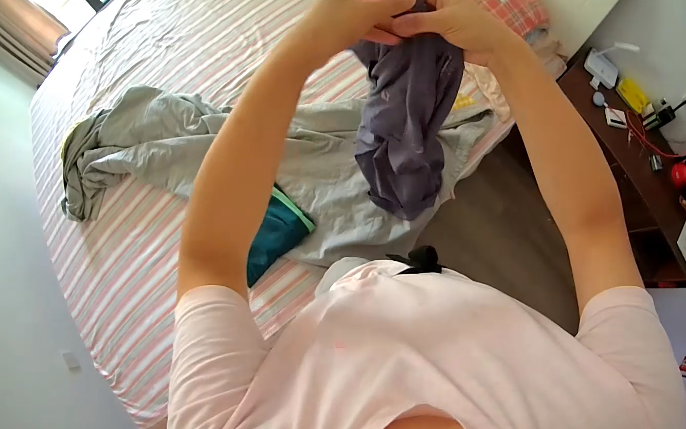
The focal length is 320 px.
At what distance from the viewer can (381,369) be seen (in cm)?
22.1

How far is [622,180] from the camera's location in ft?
2.623

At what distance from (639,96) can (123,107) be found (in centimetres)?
190.5

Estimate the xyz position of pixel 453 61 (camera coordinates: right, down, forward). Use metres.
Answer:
(0.112, -0.157, 0.286)

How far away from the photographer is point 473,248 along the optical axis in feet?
4.320

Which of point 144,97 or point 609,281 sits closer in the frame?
point 609,281

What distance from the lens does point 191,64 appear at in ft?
3.354

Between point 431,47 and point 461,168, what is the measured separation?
0.659 meters

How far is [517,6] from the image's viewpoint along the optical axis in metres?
0.712

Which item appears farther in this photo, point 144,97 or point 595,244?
point 144,97

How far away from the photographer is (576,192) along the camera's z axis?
24.5 cm

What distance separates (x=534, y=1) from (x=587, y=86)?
0.353 meters

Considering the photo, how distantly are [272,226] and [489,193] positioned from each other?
99.0 centimetres

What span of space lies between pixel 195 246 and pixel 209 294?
45 millimetres

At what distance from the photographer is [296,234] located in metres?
0.843

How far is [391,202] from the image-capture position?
83.0 cm

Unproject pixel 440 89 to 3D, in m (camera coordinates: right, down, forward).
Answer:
(0.113, -0.146, 0.338)

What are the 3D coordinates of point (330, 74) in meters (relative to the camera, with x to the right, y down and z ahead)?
(-0.047, -0.448, 0.950)

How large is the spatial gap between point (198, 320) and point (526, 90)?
0.350 meters

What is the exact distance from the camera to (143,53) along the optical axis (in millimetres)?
1083
